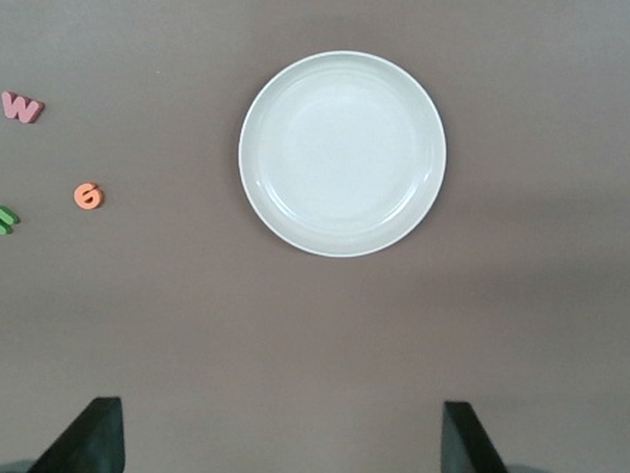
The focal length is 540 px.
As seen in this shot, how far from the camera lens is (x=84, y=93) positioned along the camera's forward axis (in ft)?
1.73

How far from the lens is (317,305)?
585 millimetres

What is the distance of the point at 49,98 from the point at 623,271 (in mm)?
613

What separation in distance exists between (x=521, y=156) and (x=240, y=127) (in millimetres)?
282

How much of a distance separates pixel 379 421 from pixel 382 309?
0.14 meters

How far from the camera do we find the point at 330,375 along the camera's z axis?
60.8cm

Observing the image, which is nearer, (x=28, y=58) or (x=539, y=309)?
(x=28, y=58)

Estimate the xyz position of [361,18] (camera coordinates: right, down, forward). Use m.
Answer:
(0.044, -0.206, 0.505)

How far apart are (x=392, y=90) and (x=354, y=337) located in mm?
264

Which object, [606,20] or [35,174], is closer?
[606,20]

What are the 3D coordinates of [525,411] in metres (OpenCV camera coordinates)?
(0.238, 0.198, 0.615)

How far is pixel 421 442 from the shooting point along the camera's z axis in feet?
2.06

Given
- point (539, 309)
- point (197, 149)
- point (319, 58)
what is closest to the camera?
point (319, 58)

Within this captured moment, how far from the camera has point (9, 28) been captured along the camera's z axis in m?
0.51

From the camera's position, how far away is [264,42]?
513mm

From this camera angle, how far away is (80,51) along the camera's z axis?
0.52 metres

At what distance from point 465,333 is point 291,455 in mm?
246

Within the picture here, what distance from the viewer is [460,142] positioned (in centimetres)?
53.5

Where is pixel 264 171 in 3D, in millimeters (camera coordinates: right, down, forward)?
(-50, -64, 536)

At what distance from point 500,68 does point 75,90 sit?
415 millimetres

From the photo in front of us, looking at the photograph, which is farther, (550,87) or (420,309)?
(420,309)

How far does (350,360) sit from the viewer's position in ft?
1.98

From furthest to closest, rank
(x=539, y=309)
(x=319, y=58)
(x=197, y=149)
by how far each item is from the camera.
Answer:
(x=539, y=309) > (x=197, y=149) > (x=319, y=58)
